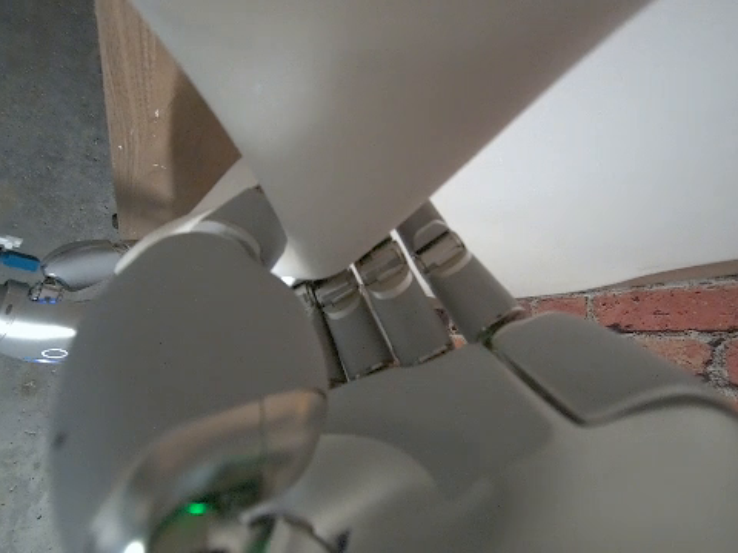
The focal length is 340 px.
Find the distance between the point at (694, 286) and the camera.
55.6 cm
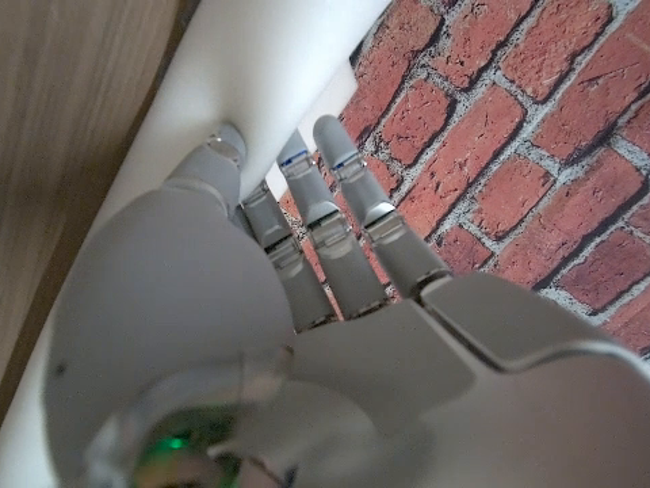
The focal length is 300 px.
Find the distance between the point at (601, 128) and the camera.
37.4 cm
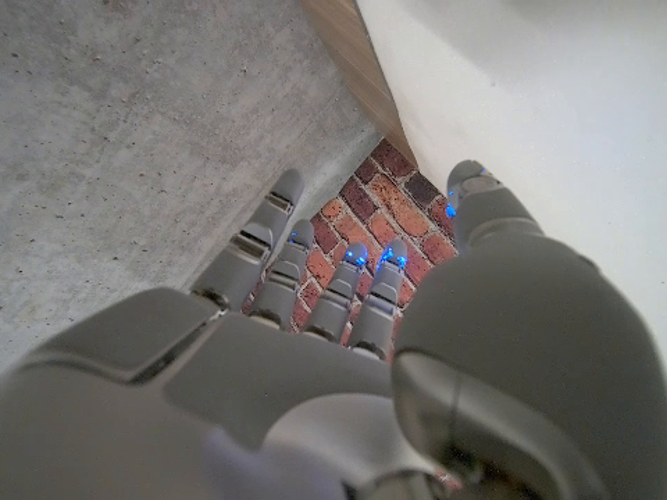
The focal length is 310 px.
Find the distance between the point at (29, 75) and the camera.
38.5 cm
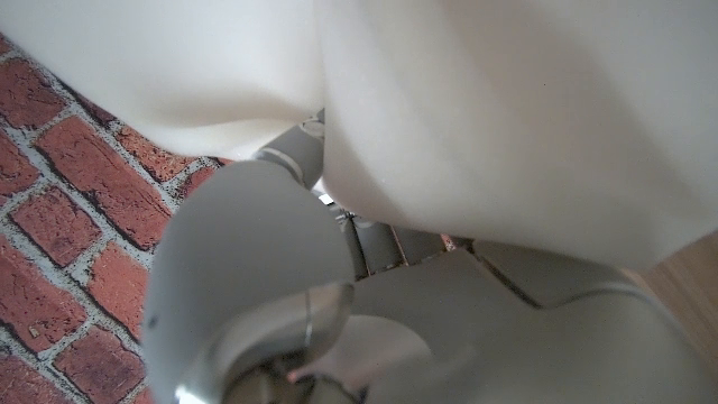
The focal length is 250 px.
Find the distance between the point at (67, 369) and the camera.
28.1 cm
